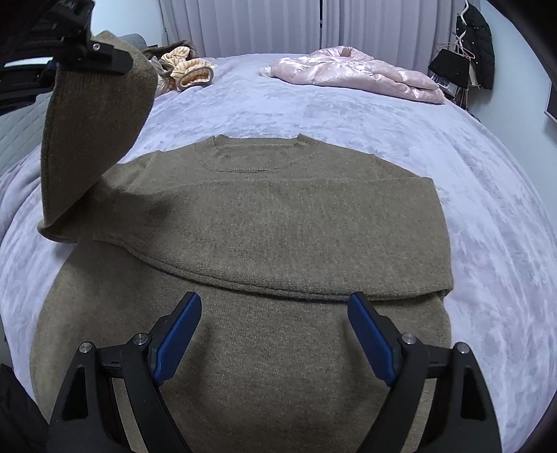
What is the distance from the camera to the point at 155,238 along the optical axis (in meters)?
0.18

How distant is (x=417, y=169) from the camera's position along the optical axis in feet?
0.79

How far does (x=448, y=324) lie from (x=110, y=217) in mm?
366

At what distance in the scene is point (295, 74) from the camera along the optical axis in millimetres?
511

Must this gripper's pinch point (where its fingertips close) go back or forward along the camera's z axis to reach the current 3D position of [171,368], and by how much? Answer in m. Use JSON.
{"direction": "back", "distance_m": 0.063}

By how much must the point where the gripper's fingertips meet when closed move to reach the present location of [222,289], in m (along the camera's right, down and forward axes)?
(-0.038, 0.001, 0.023)

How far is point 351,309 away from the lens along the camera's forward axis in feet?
0.35

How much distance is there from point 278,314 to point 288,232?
0.217 ft

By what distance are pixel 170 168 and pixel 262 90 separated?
362 millimetres

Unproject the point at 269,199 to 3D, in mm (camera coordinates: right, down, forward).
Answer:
(-3, -37, 203)

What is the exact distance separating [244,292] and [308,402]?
8.9 centimetres

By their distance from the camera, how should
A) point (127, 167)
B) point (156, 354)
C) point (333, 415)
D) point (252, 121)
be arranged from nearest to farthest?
1. point (156, 354)
2. point (333, 415)
3. point (127, 167)
4. point (252, 121)

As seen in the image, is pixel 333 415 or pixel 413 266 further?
pixel 413 266

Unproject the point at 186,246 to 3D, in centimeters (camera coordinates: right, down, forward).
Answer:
(-7.2, 0.7, 16.8)

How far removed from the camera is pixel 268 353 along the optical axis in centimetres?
12.5

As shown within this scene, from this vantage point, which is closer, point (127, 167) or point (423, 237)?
point (423, 237)

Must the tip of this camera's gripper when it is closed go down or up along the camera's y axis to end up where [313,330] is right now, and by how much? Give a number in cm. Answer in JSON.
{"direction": "down", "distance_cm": 2.5}

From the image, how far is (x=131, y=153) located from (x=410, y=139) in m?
0.51

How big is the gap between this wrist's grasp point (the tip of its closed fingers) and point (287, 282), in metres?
0.02

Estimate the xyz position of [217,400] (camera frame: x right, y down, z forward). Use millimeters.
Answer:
(-36, 104, 105)

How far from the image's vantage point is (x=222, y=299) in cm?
14.8

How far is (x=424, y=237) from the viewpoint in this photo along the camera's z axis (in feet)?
0.52

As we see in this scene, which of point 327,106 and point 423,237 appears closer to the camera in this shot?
point 423,237

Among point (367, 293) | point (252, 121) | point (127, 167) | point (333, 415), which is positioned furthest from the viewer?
point (252, 121)

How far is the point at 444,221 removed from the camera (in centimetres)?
16.8

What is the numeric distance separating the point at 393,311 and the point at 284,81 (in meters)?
0.70

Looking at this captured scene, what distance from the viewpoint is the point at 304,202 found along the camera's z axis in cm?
19.8
